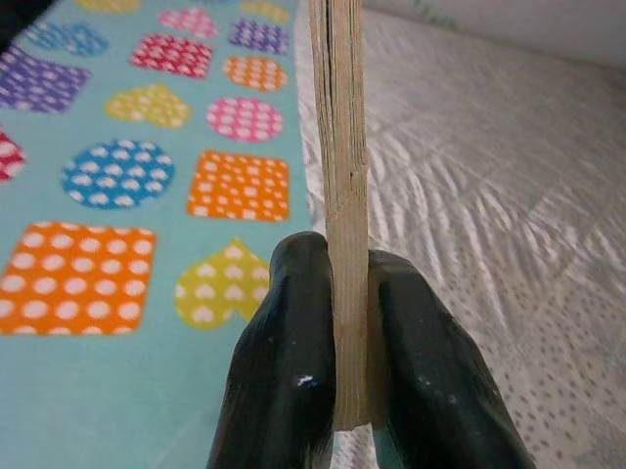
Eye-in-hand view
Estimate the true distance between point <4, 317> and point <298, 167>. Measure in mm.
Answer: About 403 millimetres.
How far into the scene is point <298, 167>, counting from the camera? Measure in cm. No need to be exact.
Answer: About 62 centimetres.
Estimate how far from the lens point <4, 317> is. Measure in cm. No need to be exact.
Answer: About 37 centimetres.
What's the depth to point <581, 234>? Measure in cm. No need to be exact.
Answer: About 67 centimetres.
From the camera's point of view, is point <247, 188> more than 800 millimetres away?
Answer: Nope.
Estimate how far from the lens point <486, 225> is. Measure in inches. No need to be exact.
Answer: About 25 inches.
